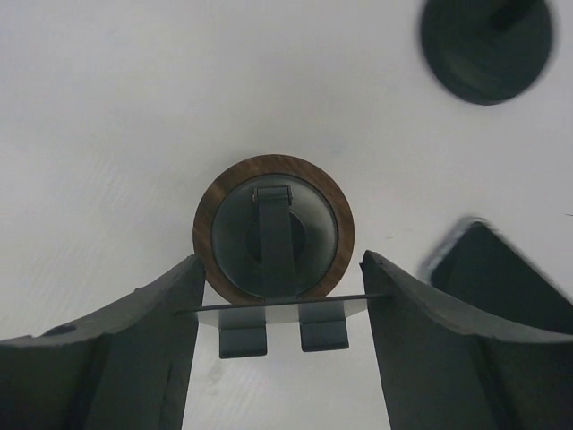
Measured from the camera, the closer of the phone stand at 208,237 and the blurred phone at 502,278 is the phone stand.
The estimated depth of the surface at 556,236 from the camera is 0.29 m.
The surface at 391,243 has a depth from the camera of 0.27 m.
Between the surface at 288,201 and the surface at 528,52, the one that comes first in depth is the surface at 288,201.
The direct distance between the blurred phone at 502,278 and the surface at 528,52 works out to 0.18 m.
